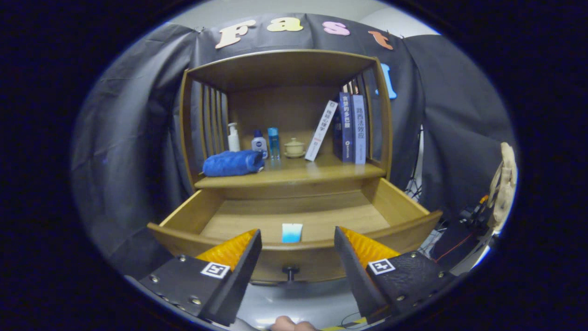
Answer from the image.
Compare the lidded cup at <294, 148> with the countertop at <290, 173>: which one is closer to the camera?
The countertop.

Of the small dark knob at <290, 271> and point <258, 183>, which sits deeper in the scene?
Point <258, 183>.

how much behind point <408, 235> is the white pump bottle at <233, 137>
403 mm.

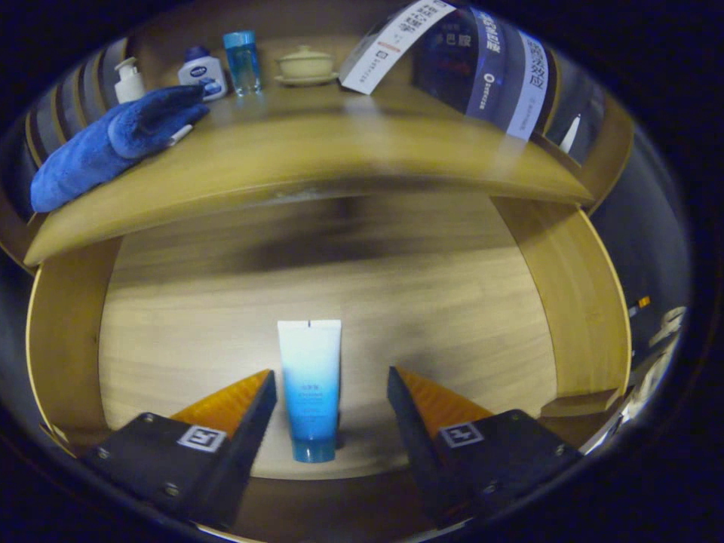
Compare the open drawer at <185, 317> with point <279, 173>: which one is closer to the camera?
Point <279, 173>.

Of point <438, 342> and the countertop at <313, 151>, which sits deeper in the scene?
Point <438, 342>.

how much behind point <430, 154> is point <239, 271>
70 mm.

